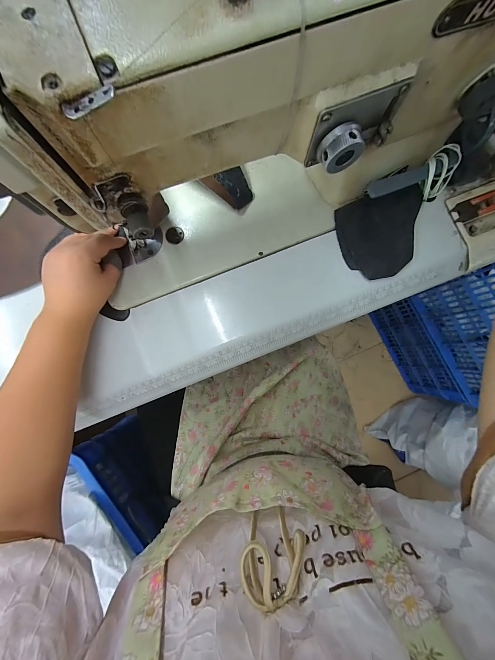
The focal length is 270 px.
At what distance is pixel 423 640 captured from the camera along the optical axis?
0.146 meters

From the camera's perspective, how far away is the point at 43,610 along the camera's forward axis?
7.12 inches

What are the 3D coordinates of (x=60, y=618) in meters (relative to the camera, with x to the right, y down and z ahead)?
(-0.128, 0.197, 0.182)

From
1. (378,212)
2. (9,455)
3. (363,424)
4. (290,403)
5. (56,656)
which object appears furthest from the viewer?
(363,424)

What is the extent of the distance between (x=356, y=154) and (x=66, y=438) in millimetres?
397

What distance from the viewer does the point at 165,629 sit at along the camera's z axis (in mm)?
180

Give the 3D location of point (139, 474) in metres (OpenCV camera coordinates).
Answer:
(-0.238, 0.318, 0.587)

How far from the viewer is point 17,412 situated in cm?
25.2

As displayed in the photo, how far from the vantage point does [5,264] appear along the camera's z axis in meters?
0.358

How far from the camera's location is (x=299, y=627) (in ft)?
0.558

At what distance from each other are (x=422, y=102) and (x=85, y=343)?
42.5 centimetres

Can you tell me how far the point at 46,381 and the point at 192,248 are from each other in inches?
9.11

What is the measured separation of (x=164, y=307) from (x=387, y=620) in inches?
13.60

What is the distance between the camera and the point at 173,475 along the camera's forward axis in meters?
0.470

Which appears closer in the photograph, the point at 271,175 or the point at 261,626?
the point at 261,626

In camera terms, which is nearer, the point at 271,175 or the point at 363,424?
the point at 271,175

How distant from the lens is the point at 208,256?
36.6 cm

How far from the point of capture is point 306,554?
0.673 feet

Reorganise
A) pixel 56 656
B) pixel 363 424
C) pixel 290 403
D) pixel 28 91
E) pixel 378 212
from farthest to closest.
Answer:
1. pixel 363 424
2. pixel 290 403
3. pixel 378 212
4. pixel 56 656
5. pixel 28 91

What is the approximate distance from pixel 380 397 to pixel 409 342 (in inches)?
9.74

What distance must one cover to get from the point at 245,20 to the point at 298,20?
3.0cm

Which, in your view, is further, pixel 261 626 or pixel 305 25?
pixel 261 626

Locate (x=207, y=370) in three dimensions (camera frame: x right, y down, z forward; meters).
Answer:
(-0.056, 0.056, 0.369)
